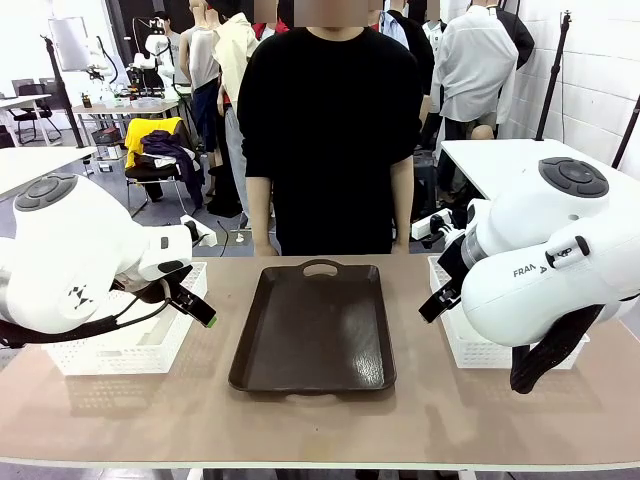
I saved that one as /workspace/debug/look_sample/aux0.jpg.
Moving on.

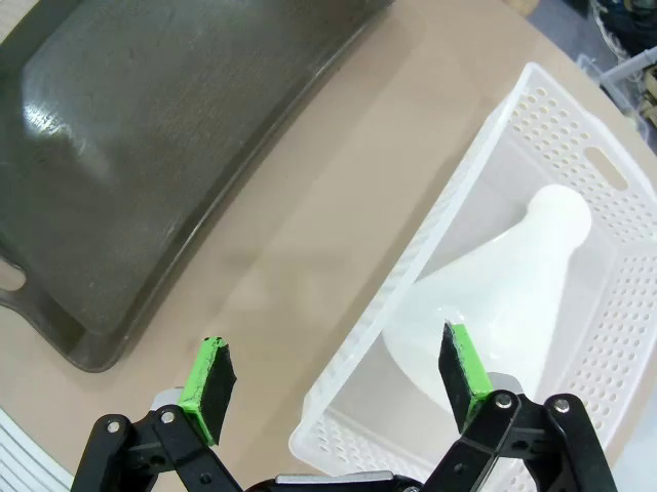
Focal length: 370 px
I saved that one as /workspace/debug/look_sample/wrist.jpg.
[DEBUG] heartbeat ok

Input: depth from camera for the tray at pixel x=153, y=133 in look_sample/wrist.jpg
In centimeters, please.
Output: ~24.3 centimeters
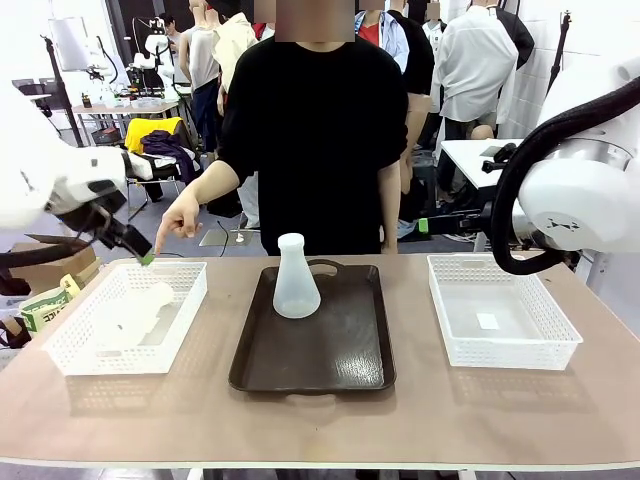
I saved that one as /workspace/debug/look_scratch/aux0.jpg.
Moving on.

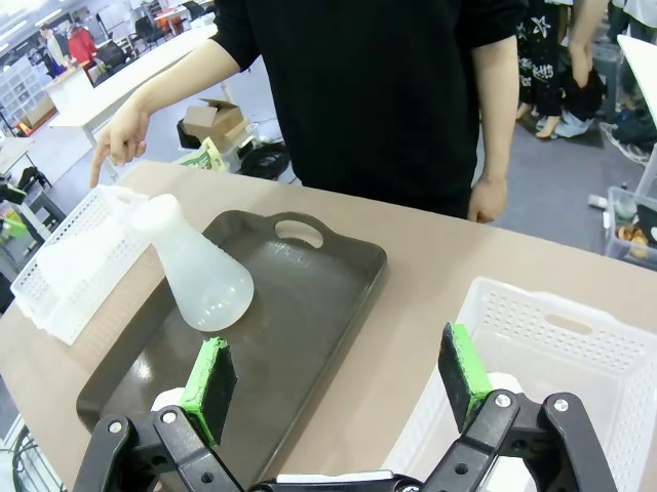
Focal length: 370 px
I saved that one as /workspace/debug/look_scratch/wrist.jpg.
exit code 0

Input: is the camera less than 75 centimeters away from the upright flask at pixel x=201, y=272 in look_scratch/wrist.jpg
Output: Yes
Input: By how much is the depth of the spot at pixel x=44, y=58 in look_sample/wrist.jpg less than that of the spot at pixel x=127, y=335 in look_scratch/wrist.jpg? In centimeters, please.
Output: 22.3 centimeters
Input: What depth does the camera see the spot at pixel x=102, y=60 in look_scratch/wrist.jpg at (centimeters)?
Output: ~398.6 centimeters
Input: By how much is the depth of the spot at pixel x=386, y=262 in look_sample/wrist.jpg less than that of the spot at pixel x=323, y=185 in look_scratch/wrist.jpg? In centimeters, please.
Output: 40.1 centimeters
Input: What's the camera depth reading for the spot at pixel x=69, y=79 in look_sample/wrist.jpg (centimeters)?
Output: ~23.4 centimeters
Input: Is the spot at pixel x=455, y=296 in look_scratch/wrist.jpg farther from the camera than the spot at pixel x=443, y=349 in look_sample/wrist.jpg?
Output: Yes
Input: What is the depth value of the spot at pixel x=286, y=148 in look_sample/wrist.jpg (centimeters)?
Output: ~25.7 centimeters
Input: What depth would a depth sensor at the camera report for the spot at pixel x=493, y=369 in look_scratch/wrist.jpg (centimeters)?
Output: ~35.3 centimeters
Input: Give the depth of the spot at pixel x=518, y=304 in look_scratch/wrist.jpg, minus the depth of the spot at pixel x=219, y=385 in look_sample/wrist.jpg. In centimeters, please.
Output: 21.4 centimeters
